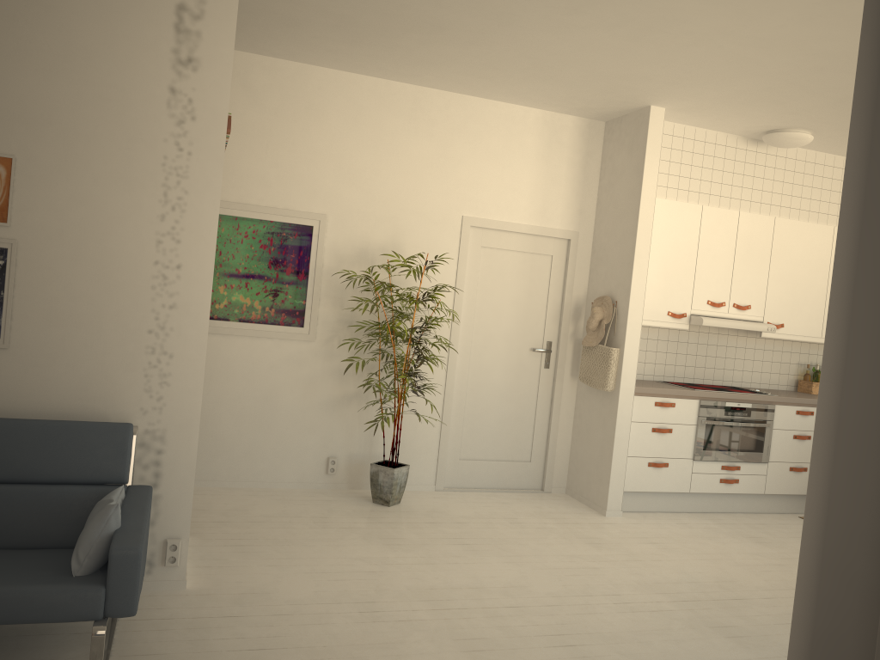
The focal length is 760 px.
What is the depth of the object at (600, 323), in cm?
561.4
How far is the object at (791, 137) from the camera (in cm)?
567.7
